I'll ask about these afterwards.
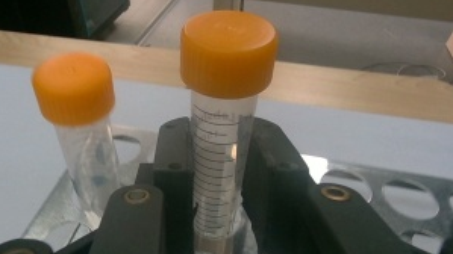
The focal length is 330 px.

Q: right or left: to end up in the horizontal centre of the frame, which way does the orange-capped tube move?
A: Right
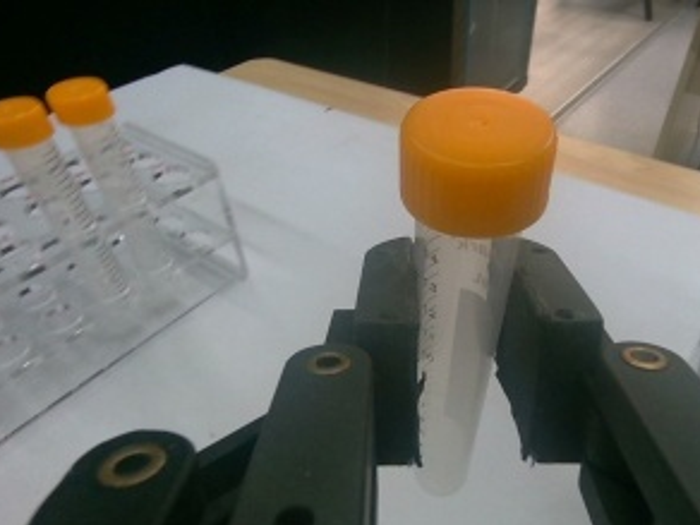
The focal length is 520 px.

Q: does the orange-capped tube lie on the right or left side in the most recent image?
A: Right
